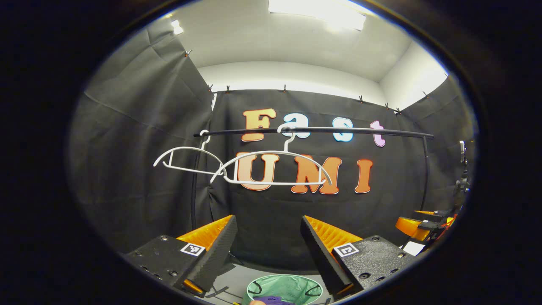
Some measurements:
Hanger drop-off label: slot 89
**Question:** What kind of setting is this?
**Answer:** A small area enclosed by black curtains

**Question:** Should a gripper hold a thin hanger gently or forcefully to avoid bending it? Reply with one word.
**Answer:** Gently

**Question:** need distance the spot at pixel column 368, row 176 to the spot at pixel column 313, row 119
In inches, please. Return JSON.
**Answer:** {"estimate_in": 26.2}

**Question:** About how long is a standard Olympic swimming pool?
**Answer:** 50 metres

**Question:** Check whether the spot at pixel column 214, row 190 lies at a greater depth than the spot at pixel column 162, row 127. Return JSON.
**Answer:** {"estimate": true}

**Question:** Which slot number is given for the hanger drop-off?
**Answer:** The hanger drop-off is slot 89.

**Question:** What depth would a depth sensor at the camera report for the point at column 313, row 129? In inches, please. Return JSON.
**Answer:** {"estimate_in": 14.1}

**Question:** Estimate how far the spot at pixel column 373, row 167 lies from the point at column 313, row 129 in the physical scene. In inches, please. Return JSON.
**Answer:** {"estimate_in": 33.5}

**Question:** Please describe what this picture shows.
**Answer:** A fisheye view shows two white hangers on a dark rail in front of a black curtain with colourful letters, with gripper fingers and a green container below.

